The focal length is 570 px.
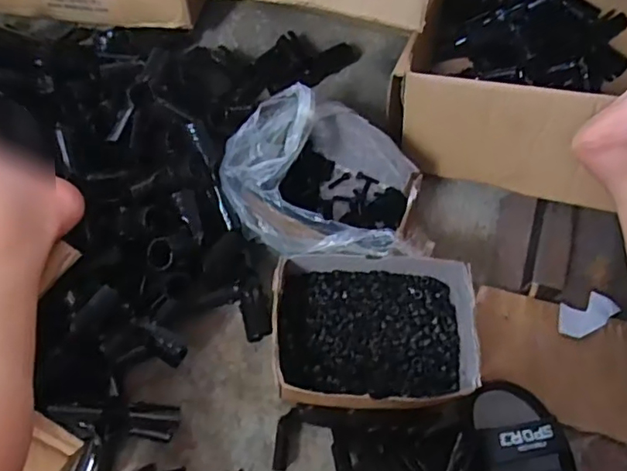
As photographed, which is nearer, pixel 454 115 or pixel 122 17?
pixel 454 115

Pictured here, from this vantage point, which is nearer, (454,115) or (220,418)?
(220,418)

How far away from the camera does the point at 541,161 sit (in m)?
0.697

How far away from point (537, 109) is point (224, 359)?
46.6 centimetres

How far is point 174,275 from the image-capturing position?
62.3 centimetres

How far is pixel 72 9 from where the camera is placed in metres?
0.829

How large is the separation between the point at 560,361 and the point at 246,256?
0.393m

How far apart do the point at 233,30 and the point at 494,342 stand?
1.957 ft

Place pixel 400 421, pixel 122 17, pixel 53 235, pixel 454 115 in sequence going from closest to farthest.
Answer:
1. pixel 53 235
2. pixel 400 421
3. pixel 454 115
4. pixel 122 17

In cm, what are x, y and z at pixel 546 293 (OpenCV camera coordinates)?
(28.7, 7.2, 70.5)

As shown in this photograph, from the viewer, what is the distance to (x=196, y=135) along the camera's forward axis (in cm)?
65.9

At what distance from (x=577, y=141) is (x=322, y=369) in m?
0.370

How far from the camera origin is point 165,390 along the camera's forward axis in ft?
2.137

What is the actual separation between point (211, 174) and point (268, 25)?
13.93 inches

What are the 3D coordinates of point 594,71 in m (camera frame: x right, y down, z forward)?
(0.388, -0.226, 0.789)

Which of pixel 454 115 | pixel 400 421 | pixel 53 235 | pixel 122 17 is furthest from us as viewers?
pixel 122 17

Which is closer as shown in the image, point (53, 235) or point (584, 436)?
point (53, 235)

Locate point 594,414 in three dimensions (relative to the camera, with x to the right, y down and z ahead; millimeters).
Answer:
(326, 207, 665)

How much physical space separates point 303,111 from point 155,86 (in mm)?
176

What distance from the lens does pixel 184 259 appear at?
0.626 m

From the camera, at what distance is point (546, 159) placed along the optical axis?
0.692 m

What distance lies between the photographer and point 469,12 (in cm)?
83.2

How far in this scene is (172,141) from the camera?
2.169 ft
